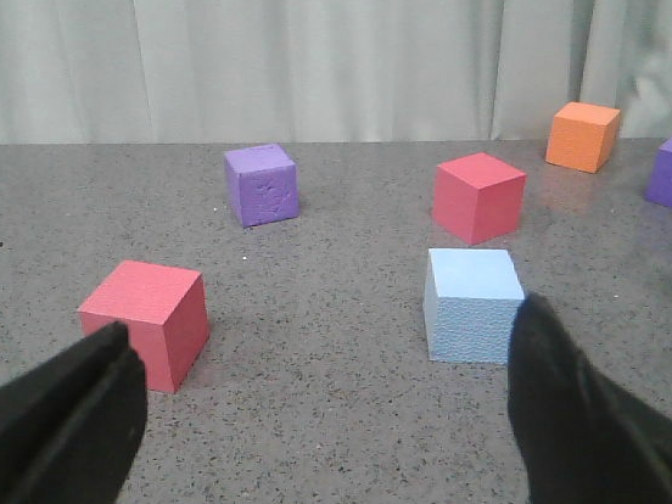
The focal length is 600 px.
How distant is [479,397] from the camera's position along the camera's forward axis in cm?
40.6

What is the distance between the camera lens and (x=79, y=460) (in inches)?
3.29

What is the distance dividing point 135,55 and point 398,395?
0.54m

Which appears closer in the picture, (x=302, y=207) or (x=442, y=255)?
(x=442, y=255)

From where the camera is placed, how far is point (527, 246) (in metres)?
0.57

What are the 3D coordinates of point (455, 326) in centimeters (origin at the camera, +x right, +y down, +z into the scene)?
(8.3, 5.2, 41.6)

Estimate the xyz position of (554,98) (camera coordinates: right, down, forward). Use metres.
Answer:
(0.278, -0.196, 0.757)

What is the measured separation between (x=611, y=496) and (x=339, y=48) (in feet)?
2.32

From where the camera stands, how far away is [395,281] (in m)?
0.52

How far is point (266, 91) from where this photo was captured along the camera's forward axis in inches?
29.63

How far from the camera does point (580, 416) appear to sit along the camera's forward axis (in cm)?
8.5

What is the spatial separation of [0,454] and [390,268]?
0.48 meters

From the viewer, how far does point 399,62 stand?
734 mm

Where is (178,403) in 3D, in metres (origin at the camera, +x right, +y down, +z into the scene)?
(-0.105, 0.101, 0.403)

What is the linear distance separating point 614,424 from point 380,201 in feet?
1.88

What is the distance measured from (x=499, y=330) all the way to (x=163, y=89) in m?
0.53

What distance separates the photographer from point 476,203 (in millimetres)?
542

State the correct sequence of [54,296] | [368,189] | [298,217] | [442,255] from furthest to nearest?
[368,189] → [298,217] → [54,296] → [442,255]

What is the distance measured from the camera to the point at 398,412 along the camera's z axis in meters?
0.40

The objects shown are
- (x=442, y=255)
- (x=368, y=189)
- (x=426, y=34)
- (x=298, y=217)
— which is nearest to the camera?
(x=442, y=255)

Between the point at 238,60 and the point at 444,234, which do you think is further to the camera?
the point at 238,60

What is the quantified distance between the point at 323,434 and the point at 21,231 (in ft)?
1.29

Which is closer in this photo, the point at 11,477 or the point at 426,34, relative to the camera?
the point at 11,477
